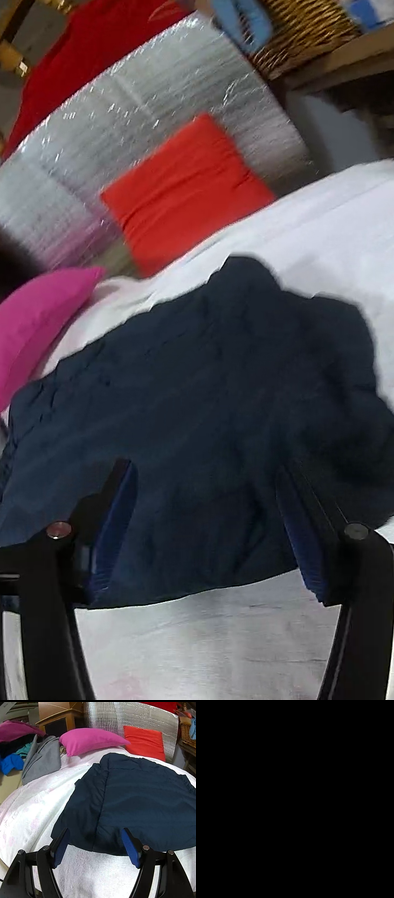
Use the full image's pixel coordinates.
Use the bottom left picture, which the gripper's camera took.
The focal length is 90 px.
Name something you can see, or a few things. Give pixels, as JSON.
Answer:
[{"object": "foil sheet", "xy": [133, 721]}]

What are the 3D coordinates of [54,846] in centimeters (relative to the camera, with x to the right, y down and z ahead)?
(-3.9, 4.2, 7.0)

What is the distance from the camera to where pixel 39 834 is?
19.5 cm

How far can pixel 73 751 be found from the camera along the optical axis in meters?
0.42

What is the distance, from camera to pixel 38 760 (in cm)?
45.0

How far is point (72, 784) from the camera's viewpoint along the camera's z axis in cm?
33.2

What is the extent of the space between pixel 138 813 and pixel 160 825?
52 millimetres

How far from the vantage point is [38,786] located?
370mm

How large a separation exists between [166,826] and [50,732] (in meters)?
1.07

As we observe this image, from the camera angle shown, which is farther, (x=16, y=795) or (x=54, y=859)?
(x=16, y=795)

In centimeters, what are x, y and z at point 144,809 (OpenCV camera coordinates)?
(9.0, 1.8, 16.5)

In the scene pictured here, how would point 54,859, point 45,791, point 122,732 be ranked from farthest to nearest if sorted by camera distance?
point 122,732 > point 45,791 > point 54,859

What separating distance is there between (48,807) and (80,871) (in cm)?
20.5

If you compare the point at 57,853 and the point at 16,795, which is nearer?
the point at 57,853

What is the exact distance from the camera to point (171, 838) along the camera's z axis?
0.421 feet

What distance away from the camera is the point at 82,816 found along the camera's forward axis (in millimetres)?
164

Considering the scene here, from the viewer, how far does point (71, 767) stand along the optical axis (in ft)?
1.69

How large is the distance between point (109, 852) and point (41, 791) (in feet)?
1.11
